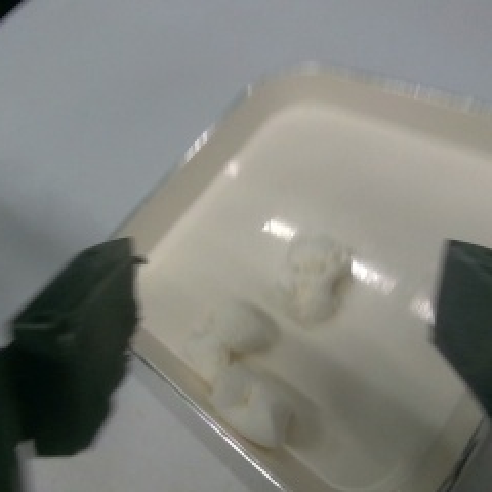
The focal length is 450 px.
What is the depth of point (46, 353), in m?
0.064
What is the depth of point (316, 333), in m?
0.161
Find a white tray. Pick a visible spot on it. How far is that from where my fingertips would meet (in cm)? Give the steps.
Where the fingertips would meet: at (276, 271), depth: about 11.2 cm
White tray: at (388, 165), depth: about 19.0 cm
Forward = object depth - fingertip depth = 19.0 - 11.2 = 7.8 cm
Right of the fingertips: about 5.4 cm
Down from the fingertips: about -4.1 cm
Distance = sqrt(forward^2 + right^2 + down^2) = sqrt(7.8^2 + 5.4^2 + (-4.1)^2) = 10.3 cm
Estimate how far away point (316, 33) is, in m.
0.255
